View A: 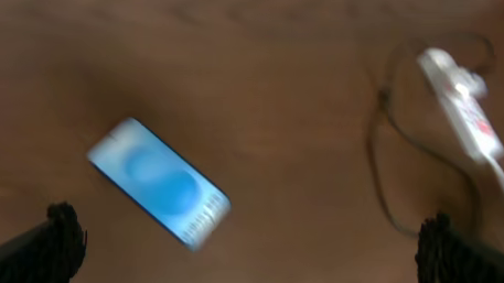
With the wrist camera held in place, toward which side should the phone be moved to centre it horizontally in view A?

Right

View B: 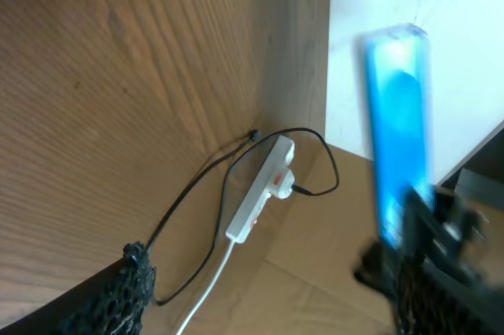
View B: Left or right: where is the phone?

Right

